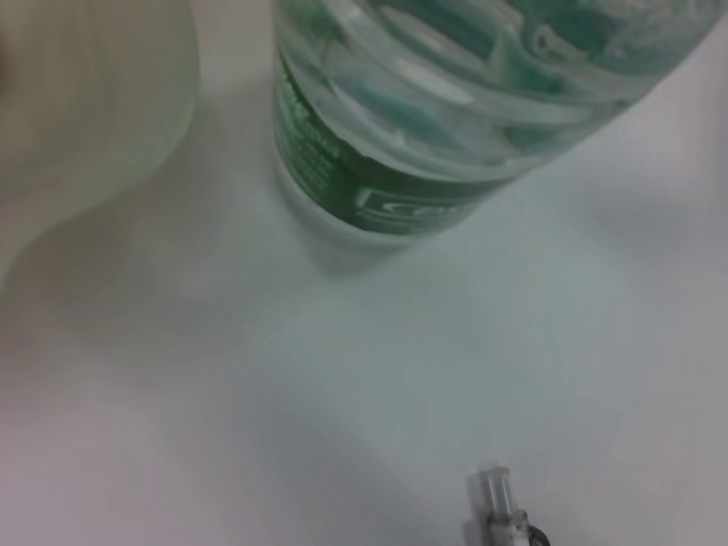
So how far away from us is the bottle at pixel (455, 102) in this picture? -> 3.4 inches.
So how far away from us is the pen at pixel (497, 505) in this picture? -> 7.4 inches.
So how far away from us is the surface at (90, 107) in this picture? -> 7.2 inches.
